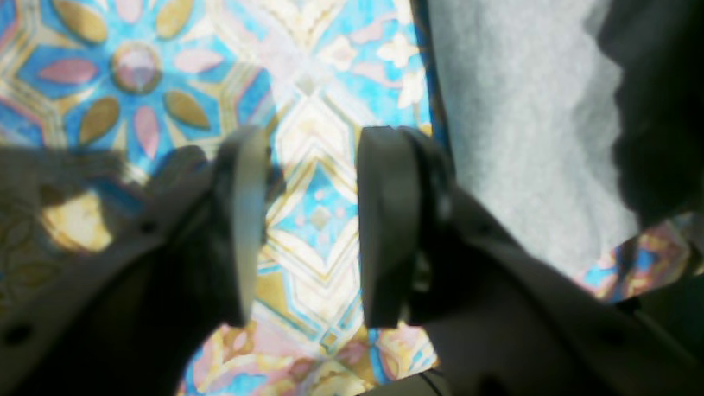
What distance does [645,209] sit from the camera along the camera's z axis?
10.64 inches

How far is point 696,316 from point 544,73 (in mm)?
1814

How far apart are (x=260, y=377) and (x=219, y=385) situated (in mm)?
17

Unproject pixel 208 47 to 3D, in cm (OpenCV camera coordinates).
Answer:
(-5.2, -5.4, 16.5)

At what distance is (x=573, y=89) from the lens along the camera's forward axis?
8.81 inches

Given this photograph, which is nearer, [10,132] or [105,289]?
[105,289]

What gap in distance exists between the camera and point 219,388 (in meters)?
0.193

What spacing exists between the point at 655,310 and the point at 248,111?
1.856 meters

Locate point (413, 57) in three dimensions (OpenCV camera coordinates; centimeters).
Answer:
(2.6, -6.0, 20.1)

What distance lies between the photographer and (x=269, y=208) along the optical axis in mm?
186

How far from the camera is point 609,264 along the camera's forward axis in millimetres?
279

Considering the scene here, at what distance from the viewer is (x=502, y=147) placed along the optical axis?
0.210m

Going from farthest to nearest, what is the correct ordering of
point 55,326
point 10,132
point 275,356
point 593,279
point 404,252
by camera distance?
point 593,279, point 275,356, point 10,132, point 404,252, point 55,326

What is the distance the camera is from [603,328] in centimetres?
6.5

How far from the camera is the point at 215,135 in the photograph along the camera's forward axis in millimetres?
171

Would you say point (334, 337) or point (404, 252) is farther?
point (334, 337)

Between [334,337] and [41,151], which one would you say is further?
[334,337]

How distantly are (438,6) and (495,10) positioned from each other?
2.3cm

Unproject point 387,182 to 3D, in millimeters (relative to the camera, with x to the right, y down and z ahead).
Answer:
(7, -3, 93)

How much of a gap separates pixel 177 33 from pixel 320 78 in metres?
0.056

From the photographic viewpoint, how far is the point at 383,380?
0.741ft

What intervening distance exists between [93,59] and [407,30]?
0.121 meters

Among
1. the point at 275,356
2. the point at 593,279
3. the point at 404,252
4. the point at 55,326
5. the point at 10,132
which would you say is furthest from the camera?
the point at 593,279
